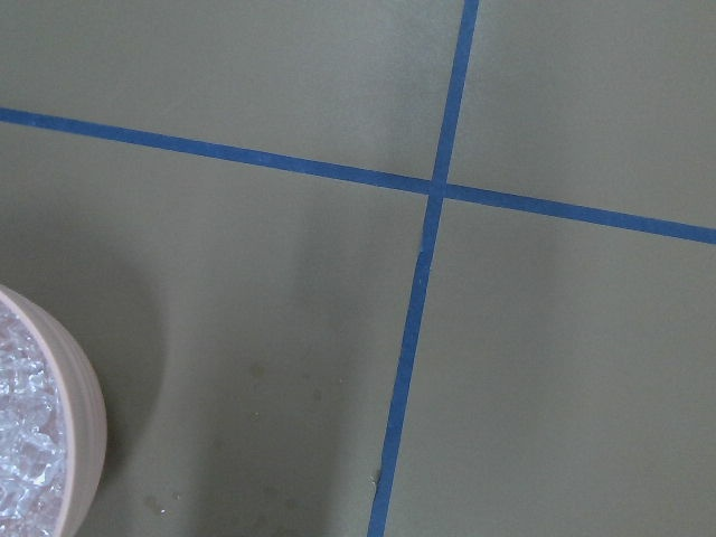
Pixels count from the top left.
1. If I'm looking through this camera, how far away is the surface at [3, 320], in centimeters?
That's 31.3cm.
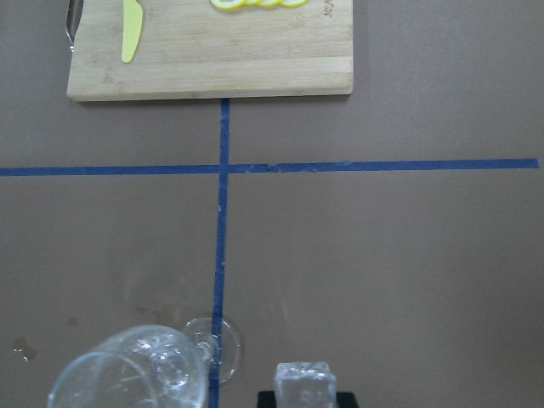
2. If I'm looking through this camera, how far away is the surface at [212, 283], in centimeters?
That's 41.3cm.
